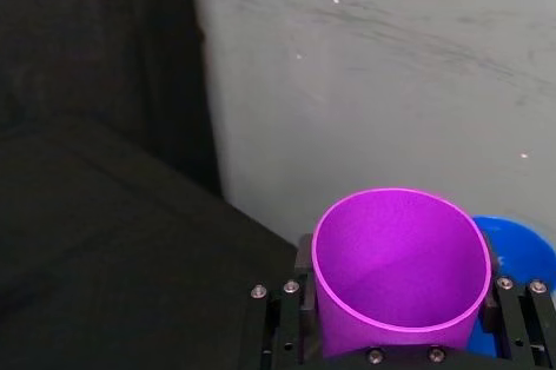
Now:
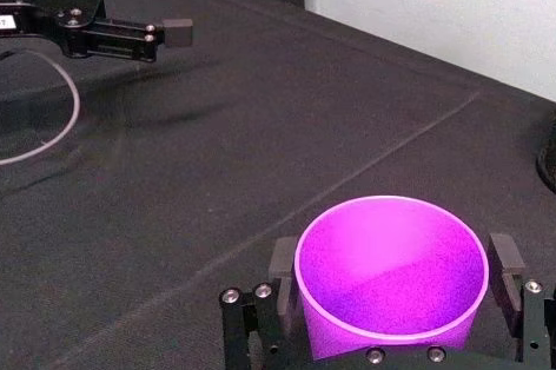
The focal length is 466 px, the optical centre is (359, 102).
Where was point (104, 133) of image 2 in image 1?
out of view
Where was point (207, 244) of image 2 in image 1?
out of view
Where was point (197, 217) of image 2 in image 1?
out of view
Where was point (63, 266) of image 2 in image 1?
out of view
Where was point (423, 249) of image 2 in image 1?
moved
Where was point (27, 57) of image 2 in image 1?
out of view
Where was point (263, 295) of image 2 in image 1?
on the gripper
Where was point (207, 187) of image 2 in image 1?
out of view
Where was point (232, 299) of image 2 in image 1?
on the gripper
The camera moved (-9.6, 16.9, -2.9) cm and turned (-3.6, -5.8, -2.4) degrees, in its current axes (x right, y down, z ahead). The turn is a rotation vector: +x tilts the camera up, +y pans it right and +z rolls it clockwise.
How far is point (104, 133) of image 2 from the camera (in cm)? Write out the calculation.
Same point in image 1: out of view, so can't triangulate
Estimated depth ≈ 35.4 cm
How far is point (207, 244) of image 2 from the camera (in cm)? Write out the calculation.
Same point in image 1: out of view, so can't triangulate
Estimated depth ≈ 26.2 cm
